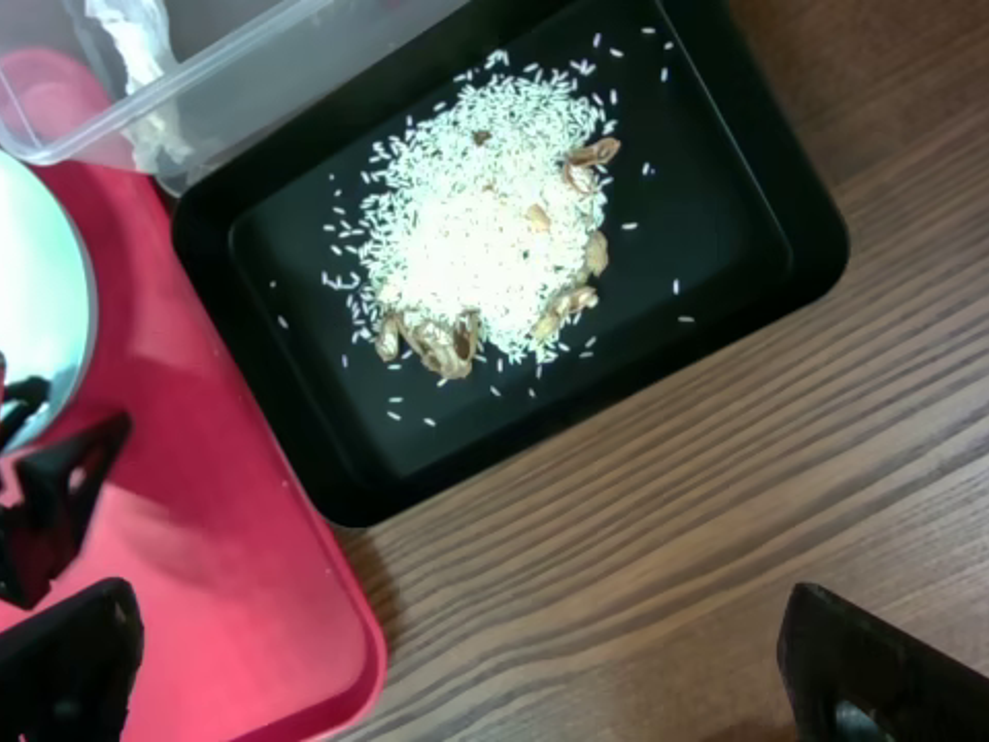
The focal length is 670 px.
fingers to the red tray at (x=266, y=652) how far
roughly 0.331 m
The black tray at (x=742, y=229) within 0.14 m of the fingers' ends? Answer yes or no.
no
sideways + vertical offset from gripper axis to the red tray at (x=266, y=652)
0.111 m to the left / 0.234 m down
